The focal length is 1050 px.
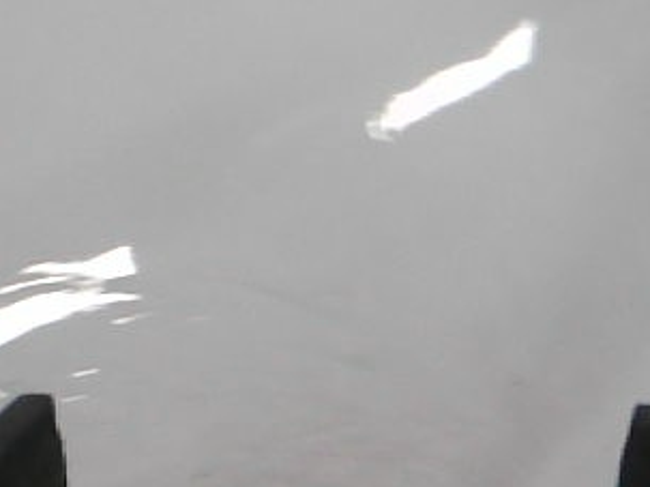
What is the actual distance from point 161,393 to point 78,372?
0.070ft

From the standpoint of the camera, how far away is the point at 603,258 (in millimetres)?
346

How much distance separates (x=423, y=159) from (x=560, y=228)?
0.192 feet

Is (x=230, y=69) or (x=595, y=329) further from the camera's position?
(x=595, y=329)

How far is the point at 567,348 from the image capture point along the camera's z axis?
335mm

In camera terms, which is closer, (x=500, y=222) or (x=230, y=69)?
(x=230, y=69)

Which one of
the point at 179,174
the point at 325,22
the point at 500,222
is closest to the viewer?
the point at 179,174

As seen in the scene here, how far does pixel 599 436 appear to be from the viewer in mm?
340

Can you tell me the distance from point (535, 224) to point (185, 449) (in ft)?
0.433

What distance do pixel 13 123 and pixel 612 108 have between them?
19.8 centimetres

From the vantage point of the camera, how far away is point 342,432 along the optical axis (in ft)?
0.947

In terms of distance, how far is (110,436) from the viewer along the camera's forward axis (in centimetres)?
25.4

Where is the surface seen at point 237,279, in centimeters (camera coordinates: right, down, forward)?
(-2.2, 0.9, 27.1)

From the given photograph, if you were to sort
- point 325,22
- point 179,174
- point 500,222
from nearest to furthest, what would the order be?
point 179,174
point 325,22
point 500,222

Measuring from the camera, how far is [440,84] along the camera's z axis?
0.308 meters

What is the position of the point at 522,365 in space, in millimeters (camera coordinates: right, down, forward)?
(60, 37, 325)

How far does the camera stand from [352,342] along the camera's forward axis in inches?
11.45

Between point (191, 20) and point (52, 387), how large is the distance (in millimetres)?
96

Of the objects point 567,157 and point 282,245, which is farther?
point 567,157

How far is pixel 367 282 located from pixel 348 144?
3.8cm

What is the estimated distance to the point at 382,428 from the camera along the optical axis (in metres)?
0.296

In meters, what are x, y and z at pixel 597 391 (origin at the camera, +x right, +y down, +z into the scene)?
(0.087, 0.047, 0.341)

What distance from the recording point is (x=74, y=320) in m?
0.251
